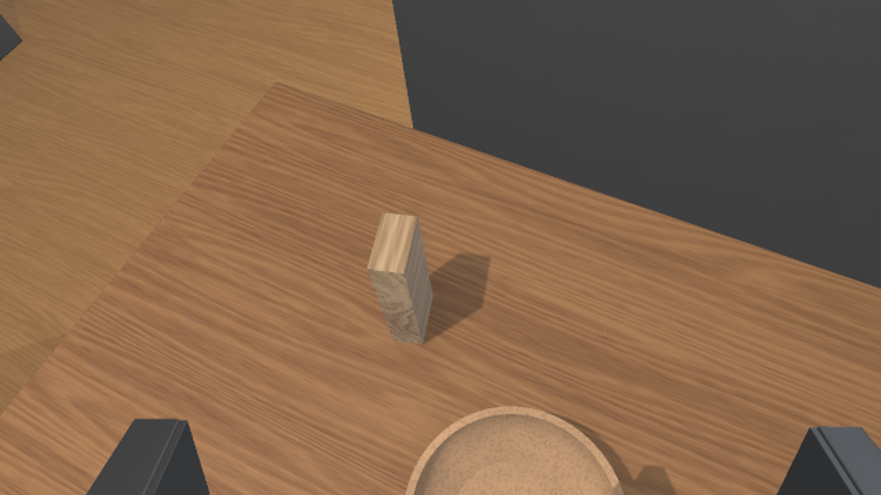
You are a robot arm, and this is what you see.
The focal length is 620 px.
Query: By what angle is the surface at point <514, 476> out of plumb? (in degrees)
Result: 90
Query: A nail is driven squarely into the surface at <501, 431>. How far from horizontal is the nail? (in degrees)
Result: 38
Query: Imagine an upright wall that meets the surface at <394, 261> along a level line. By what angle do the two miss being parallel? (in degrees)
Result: 90
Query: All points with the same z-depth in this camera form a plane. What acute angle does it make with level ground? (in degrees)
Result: 30
